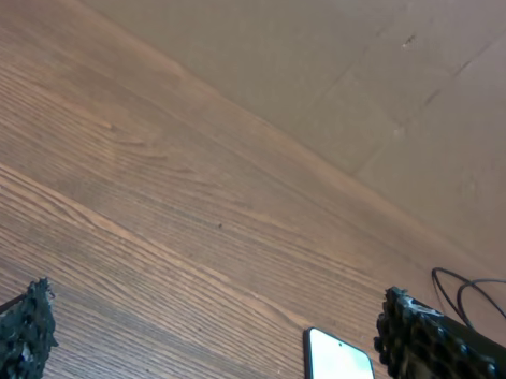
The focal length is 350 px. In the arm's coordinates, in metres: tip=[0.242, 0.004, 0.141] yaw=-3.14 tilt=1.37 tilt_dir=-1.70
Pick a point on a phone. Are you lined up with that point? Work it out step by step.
Phone: at (337, 359)
Spot straight below the gripper: below the picture
Offset right in the picture: about 0.216 m
Offset up in the picture: about 0.092 m
Picture right, in the arm's axes = (cos(yaw), sin(yaw)) = (cos(-3.14), sin(-3.14)) = (-1.000, -0.002)
Picture up, in the arm's axes = (-sin(yaw), cos(yaw)) = (0.002, -1.000)
Move = offset right * picture right + offset up * picture up = 0.216 * (-1.000, -0.002) + 0.092 * (0.002, -1.000) = (-0.216, -0.092) m
Target = tip + move = (0.242, 0.004) + (-0.216, -0.092) = (0.026, -0.088) m
Length of the move = sqrt((-0.216)^2 + (-0.092)^2) = 0.235 m
Lined up (within 0.02 m)? 0.235 >= 0.02, so no
